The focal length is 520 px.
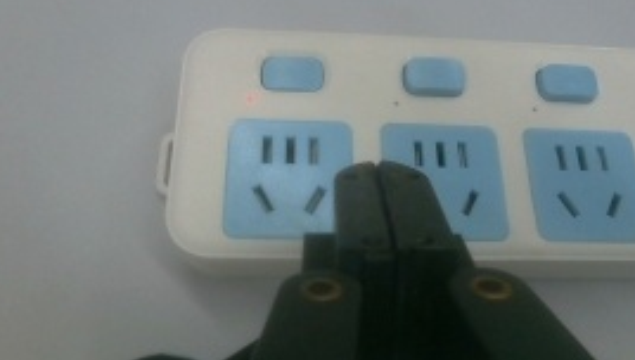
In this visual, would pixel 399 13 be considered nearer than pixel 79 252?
No

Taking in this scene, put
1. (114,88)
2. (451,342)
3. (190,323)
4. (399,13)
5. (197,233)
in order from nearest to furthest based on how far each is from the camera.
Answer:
(451,342) < (197,233) < (190,323) < (114,88) < (399,13)

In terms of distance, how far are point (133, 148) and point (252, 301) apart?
6.5cm

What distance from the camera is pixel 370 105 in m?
0.150

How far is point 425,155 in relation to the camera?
145 mm

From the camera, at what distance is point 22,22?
18.6 cm

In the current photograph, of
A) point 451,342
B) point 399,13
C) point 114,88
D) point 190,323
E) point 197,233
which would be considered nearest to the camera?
point 451,342

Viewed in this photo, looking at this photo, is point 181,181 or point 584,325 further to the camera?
point 584,325

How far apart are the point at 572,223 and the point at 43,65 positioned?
17.9 cm

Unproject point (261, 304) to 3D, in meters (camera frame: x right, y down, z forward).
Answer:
(-0.017, 0.038, 0.157)

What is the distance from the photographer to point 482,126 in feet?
0.491

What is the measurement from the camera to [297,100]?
149 mm

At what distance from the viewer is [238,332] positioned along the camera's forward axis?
15.4 centimetres

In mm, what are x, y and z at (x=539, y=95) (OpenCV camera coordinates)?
(68, -26, 155)

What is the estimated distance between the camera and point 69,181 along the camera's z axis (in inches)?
6.56

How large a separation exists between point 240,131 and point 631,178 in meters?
0.114

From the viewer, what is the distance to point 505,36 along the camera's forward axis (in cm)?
20.0

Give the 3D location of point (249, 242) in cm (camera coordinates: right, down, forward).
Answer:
(-1.7, 1.6, 13.4)

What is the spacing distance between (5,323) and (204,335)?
0.187 ft

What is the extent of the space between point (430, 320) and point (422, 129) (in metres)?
0.078

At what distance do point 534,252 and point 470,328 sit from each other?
83 mm

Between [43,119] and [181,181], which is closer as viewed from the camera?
[181,181]

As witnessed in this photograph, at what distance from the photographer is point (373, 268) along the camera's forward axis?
0.079m
